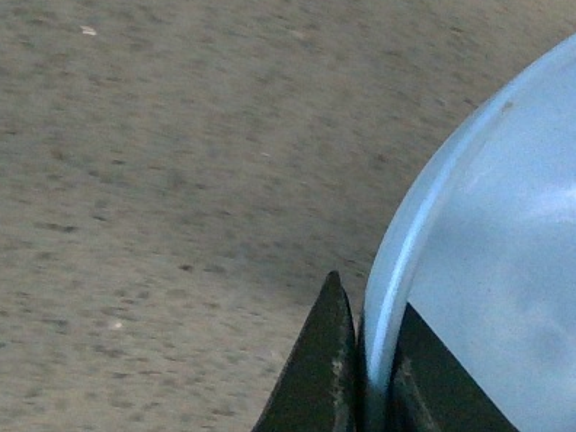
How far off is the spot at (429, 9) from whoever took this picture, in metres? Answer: 0.249 metres
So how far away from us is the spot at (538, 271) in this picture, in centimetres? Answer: 13.5 centimetres
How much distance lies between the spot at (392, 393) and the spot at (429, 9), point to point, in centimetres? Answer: 20.8 centimetres
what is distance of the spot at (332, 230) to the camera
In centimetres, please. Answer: 21.8 centimetres
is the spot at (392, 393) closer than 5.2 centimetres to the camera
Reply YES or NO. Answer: NO
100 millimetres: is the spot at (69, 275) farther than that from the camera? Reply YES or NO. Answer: YES
